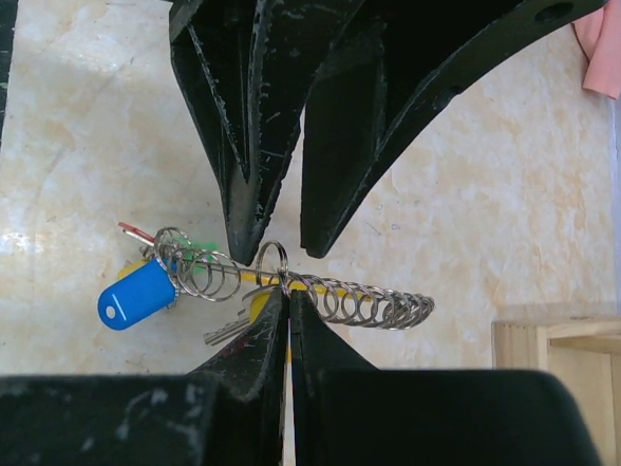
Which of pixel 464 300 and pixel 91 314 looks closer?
pixel 91 314

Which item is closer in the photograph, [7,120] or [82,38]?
[7,120]

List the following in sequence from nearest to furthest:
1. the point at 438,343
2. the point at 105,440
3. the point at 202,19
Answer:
1. the point at 105,440
2. the point at 202,19
3. the point at 438,343

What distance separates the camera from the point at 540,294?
486 millimetres

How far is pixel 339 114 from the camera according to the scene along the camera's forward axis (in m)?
0.140

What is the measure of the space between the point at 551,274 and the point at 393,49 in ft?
1.572

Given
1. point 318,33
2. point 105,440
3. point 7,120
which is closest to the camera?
point 105,440

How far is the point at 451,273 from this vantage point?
16.55 inches

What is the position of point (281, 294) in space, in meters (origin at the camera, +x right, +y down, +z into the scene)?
(-0.010, 0.020, 0.136)

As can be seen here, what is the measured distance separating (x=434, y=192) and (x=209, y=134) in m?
0.318

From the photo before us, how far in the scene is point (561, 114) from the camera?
1.794 feet

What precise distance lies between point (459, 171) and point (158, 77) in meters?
0.308

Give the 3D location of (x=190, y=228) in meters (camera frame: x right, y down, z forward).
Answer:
(-0.087, -0.003, 0.300)

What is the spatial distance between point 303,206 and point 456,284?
0.306 metres

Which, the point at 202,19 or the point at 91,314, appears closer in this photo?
the point at 202,19

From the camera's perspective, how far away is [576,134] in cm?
55.8

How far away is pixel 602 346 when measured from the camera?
16.97 inches

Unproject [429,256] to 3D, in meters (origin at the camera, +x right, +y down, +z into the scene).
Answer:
(0.117, 0.023, 0.409)

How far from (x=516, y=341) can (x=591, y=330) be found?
0.096m

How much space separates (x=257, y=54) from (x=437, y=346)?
1.221 ft

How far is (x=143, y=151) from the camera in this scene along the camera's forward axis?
29.0 centimetres

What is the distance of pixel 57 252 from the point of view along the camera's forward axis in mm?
258

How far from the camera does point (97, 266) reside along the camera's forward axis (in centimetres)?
26.8
